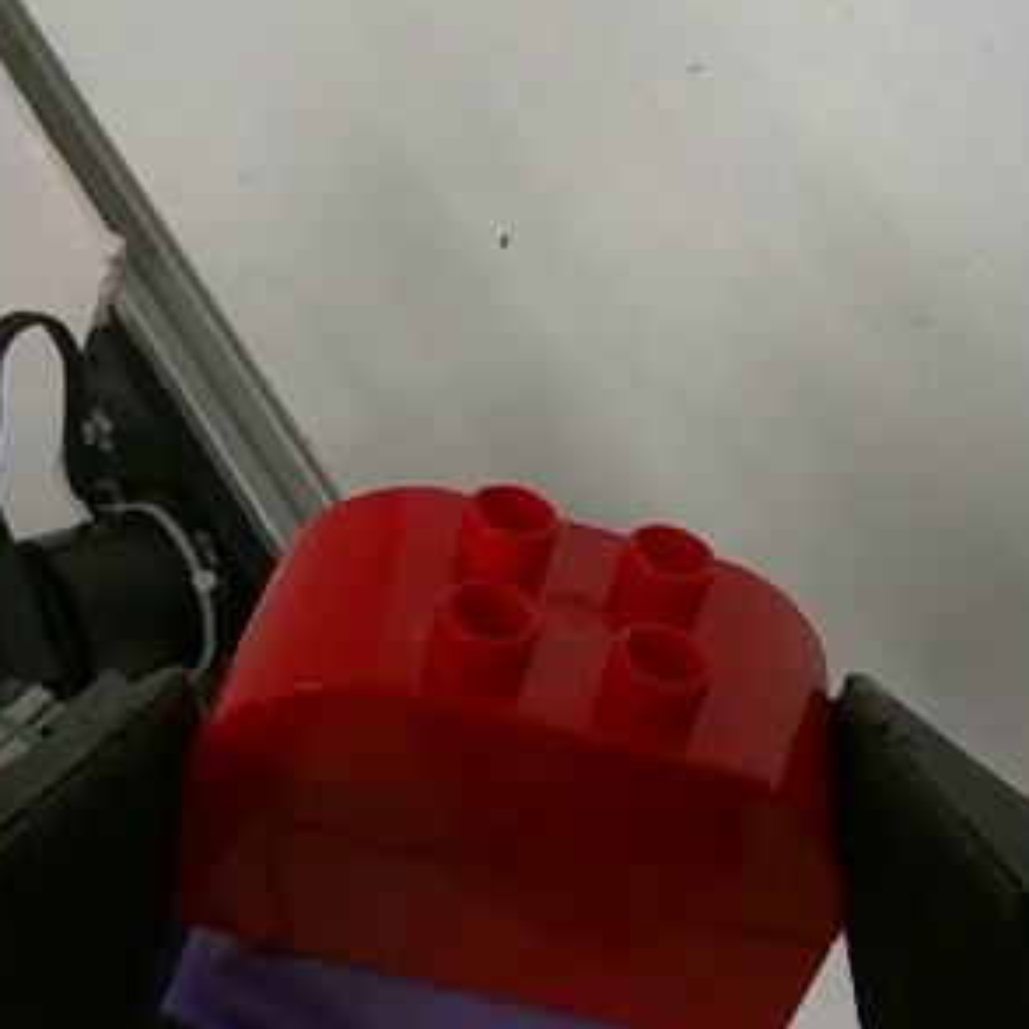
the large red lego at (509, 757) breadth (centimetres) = 5.7
